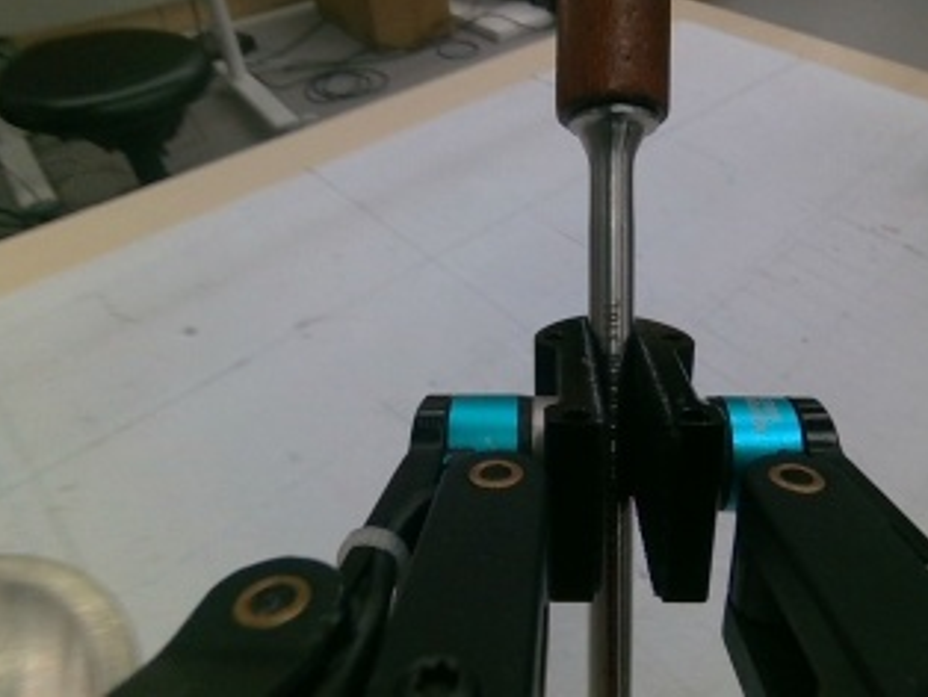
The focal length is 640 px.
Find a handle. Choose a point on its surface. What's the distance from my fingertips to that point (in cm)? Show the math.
Where the fingertips would meet: pixel (601, 385), depth ≈ 11.4 cm
Handle: pixel (613, 19), depth ≈ 9.7 cm
Forward = object depth - fingertip depth = 9.7 - 11.4 = -1.7 cm
Right of the fingertips ≈ 0.0 cm
Down from the fingertips ≈ -5.7 cm
Total distance = sqrt(forward^2 + right^2 + down^2) = sqrt((-1.7)^2 + 0.0^2 + (-5.7)^2) = 5.9 cm
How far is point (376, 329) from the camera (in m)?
0.315
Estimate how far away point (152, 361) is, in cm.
29.8
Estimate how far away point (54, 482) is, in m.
0.252
